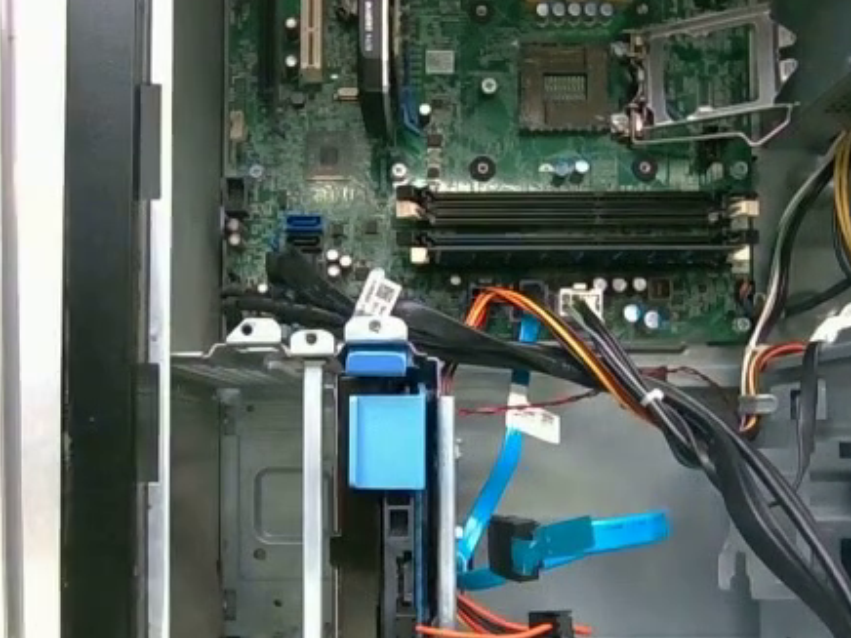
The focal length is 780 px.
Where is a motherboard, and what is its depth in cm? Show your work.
Location: (428, 86)
Endpoints: (228, 133), (743, 142)
Span in pixels = √((743 − 228)² + (142 − 133)²) = 515 px
True span ≈ 23.6 cm
Distance = focal length × true span / span in pixels = 780 × 23.6 / 515 = 35.7 cm
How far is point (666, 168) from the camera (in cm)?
35.6
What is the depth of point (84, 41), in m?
0.203
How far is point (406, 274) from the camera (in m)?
0.356
